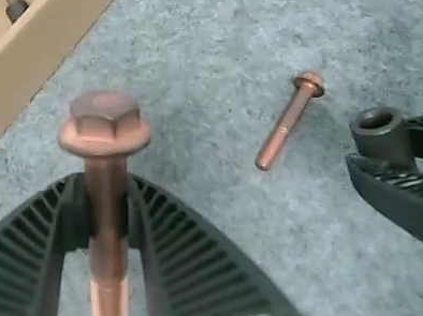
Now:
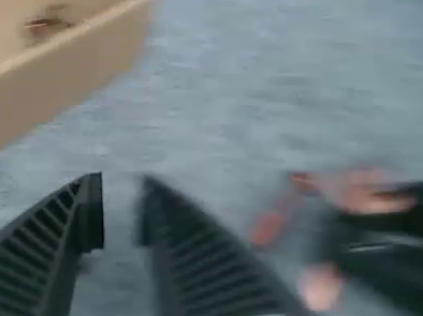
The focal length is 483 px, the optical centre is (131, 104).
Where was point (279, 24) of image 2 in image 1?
out of view
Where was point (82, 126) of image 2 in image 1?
[77, 84]
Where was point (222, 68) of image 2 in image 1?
out of view
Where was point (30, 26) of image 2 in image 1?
out of view
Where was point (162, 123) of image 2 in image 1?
[157, 57]
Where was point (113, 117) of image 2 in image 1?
[106, 64]
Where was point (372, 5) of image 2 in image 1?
out of view
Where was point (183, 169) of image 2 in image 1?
[185, 104]
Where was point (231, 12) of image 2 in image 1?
out of view
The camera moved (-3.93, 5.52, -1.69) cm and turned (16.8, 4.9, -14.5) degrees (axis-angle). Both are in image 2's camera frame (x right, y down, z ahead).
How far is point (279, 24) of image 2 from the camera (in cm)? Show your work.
In image 1: out of view, so can't triangulate
Depth ≈ 48.6 cm
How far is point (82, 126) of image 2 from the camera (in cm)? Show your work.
In image 1: (77, 84)
Lens distortion: small
With the camera's turn undone = (77, 84) rotated by (-16.8, -4.9, 14.5) degrees = (21, 208)
Parallax in y = 208 - 126 = 82 px
Pixels from centre = 208 - 104 = 104 px
Depth = (focal length · move down - pixels from centre · move ahead) / parallax = (483 · 5.52 - 104 · (-1.69)) / 82 = (2666.16 - (-175.76)) / 82 = 2841.92 / 82 = 34.7 cm
